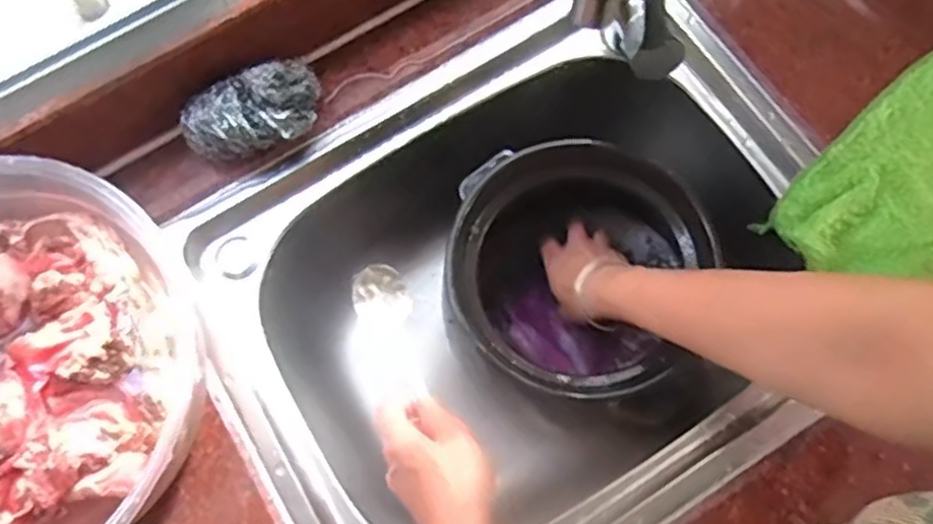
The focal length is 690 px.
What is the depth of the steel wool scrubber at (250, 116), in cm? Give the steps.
Endpoints: (183, 136), (321, 85)
Physical size ≈ 11.9 cm
Size in the image = √((321 − 183)² + (136 − 85)²) = 147 px
Distance from the camera = focal length × physical size / size in the image = 690 × 11.9 / 147 = 55.9 cm
